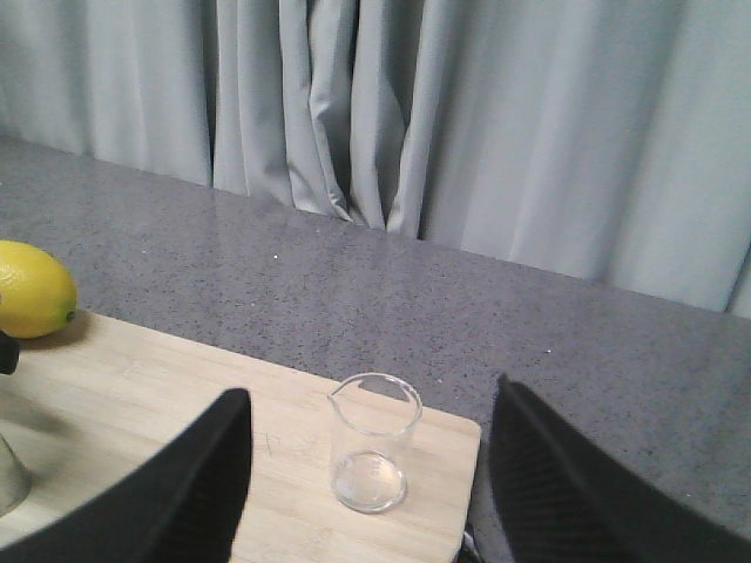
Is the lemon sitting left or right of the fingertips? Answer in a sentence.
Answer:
Aligning the TCP with the lemon requires a shift to the left.
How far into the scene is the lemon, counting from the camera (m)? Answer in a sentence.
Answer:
The z-distance from the camera to the lemon is 0.388 metres.
